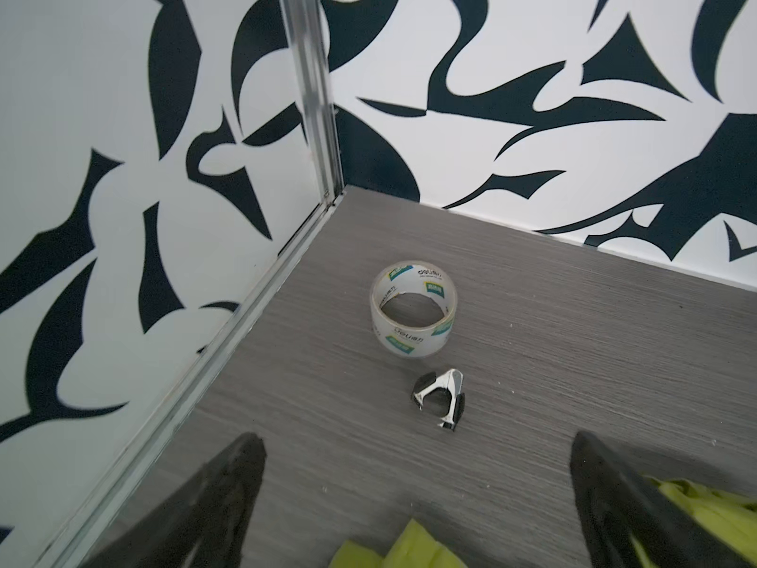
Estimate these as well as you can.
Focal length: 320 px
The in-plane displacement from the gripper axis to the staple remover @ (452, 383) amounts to 1.6 inches to the right and 5.4 inches down.
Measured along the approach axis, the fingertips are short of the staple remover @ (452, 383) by 6.5 inches.
